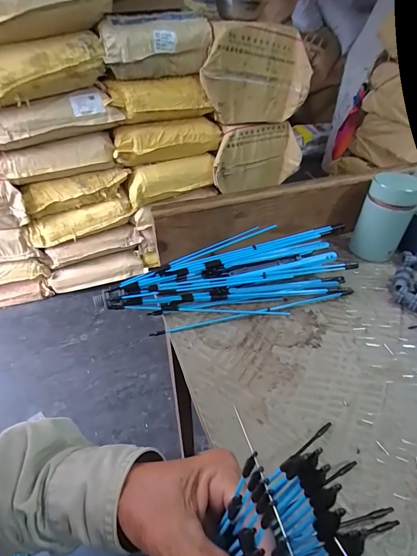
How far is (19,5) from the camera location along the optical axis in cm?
84.5

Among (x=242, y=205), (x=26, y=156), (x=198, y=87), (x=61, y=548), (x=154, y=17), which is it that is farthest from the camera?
(x=198, y=87)

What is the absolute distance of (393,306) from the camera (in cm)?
42.2

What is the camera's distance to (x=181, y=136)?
1.256m

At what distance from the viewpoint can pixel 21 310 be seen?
4.548 ft

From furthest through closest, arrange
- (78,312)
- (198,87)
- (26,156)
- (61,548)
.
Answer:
(78,312) → (198,87) → (26,156) → (61,548)

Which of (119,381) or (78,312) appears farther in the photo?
(78,312)

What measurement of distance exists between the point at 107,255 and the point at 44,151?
46.4 cm

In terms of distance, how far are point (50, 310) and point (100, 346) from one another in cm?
31.3

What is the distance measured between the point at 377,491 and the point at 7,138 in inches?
49.58

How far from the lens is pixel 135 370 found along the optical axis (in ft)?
3.911

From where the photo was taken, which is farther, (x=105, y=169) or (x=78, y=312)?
(x=78, y=312)

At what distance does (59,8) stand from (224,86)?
53.3cm

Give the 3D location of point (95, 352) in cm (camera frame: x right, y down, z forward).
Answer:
(-42.5, 28.0, 123.8)

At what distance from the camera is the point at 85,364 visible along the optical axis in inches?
47.38

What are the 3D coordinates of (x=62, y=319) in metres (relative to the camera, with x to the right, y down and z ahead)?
(-0.608, 0.175, 1.371)

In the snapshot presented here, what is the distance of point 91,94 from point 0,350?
0.981 m

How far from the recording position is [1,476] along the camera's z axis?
0.736 ft

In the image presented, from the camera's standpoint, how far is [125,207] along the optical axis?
53.11 inches

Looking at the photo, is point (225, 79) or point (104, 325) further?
point (104, 325)

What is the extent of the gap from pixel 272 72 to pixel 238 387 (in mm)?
1250

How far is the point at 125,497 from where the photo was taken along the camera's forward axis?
203mm

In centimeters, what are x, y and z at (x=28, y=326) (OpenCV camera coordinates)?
(-73.6, 19.9, 134.4)
